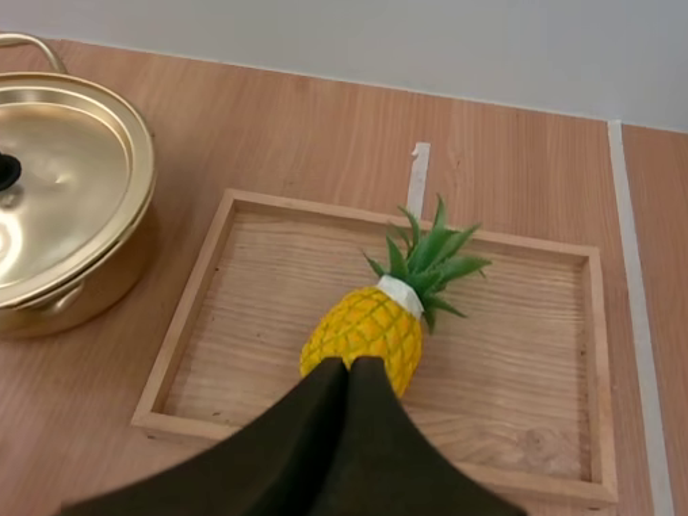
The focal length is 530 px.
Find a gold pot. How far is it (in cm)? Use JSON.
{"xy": [65, 236], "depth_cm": 27.8}
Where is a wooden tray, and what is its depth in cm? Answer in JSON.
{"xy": [508, 394], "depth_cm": 31.6}
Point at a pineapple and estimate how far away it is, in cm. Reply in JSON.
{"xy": [375, 320], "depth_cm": 27.4}
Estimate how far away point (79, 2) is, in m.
0.423
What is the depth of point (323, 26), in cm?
41.5
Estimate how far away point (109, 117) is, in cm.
32.4
